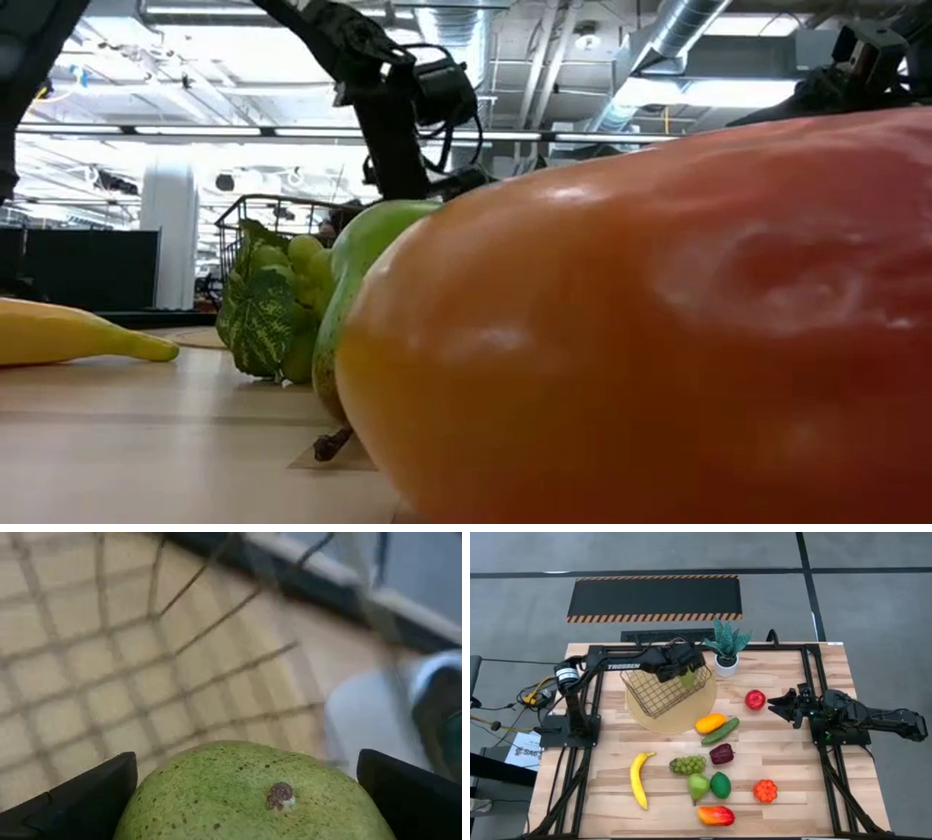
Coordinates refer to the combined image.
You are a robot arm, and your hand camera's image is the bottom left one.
Query: Is the green pear at <258, 815> less than 10 cm away from the gripper tips or not?
(A) No
(B) Yes
Result: B
